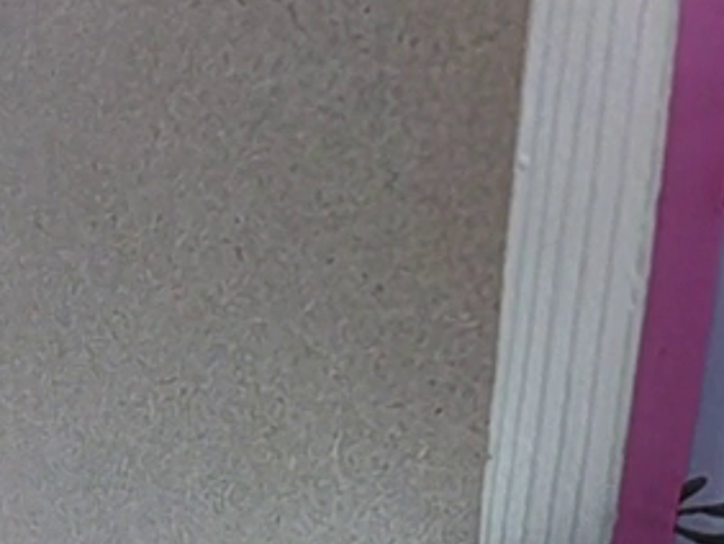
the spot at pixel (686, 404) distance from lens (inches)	3.4
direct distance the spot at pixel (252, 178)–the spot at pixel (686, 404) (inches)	2.5
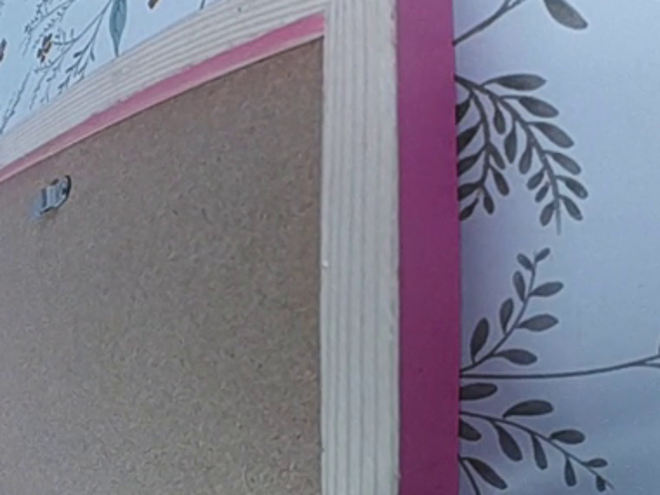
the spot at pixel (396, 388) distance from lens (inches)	3.2
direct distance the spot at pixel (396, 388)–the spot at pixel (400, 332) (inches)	0.3
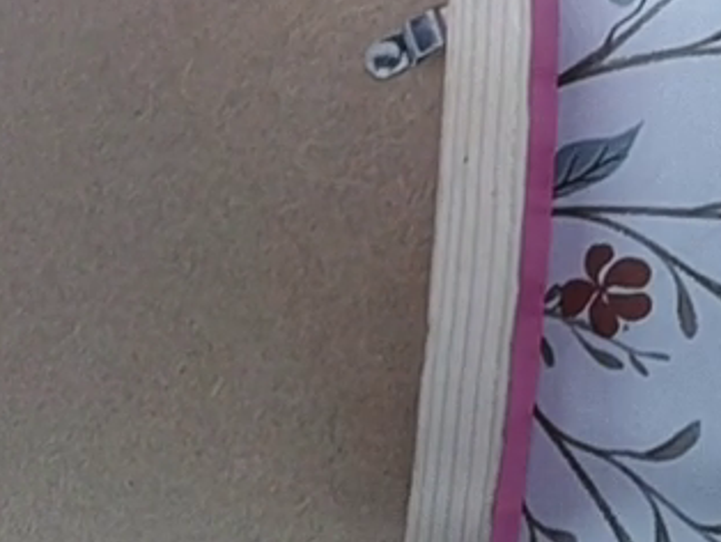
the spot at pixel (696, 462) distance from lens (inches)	4.7
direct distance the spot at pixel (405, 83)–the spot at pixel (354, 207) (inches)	0.9
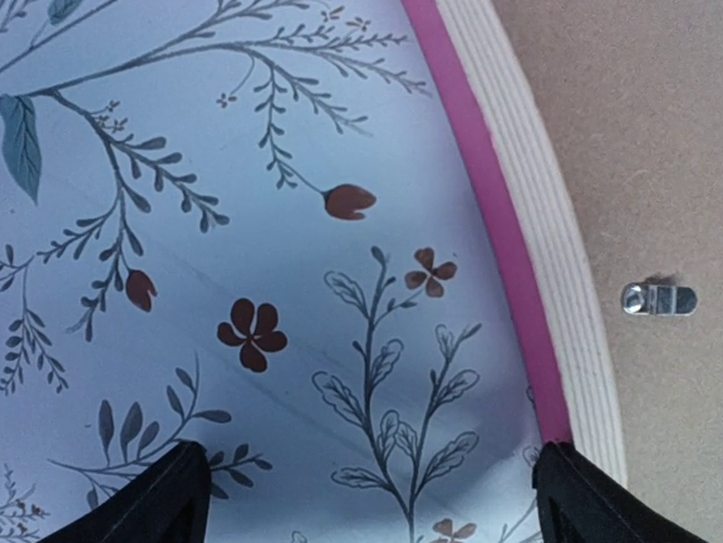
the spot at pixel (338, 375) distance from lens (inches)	4.0
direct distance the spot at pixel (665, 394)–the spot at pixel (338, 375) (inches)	4.1
